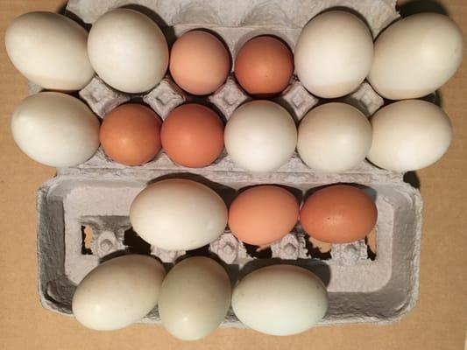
Question: How much jaw opening does the brown egg at (338,214) require?
Answer: 0.043 m

Question: i need the depth for the egg carton compartment at (337,272)
Answer: 0.556 m

Question: What is the true length of the egg carton compartment at (337,272), not its size in pixels?
Answer: 0.303 m

Question: What's the egg at (178,214)'s width?
Answer: 0.052 m

Question: how far apart the egg at (178,214) and the egg carton compartment at (337,272)
Answer: 0.147 m

